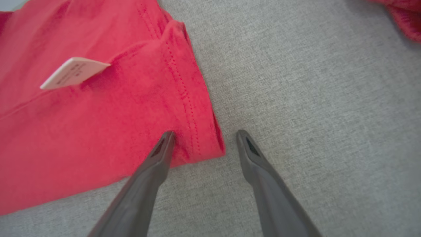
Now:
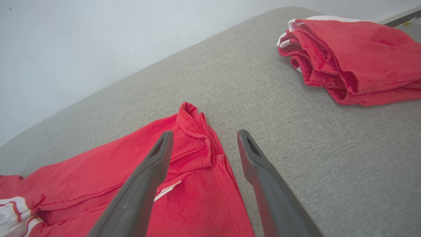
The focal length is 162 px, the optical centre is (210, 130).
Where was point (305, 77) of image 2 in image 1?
out of view
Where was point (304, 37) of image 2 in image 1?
out of view
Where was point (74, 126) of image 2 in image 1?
out of view
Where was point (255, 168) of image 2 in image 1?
on the gripper
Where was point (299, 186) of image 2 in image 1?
[332, 191]
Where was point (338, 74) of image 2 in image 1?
out of view
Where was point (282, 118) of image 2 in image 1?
[310, 63]
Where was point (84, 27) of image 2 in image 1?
out of view
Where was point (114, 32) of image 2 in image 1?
out of view
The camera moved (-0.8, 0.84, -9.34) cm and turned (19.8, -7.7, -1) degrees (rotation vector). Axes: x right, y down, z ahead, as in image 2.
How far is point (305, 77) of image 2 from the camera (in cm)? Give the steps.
In image 1: out of view, so can't triangulate
Depth by eye ≈ 19.9 cm
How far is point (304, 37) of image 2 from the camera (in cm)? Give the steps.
In image 1: out of view, so can't triangulate
Depth by eye ≈ 20.2 cm
